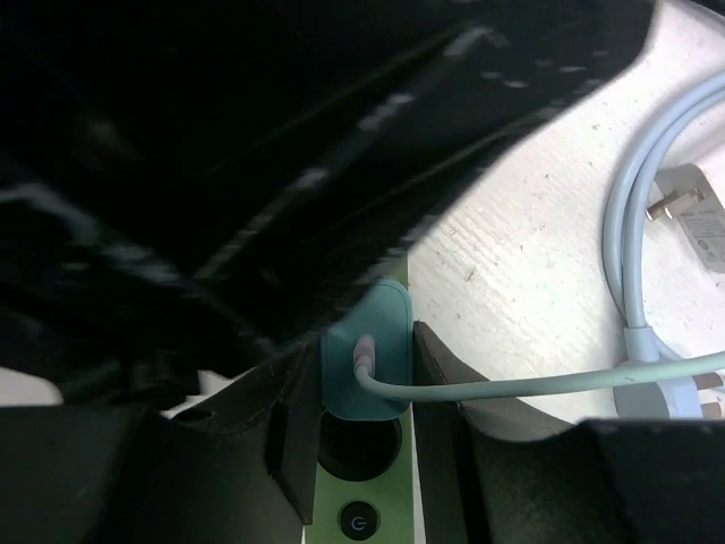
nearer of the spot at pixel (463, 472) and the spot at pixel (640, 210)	the spot at pixel (463, 472)
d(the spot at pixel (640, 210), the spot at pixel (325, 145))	18.9 centimetres
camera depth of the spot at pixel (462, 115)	6.2 centimetres
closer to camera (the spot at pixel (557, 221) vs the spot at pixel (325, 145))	the spot at pixel (325, 145)
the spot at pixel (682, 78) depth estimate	19.9 centimetres
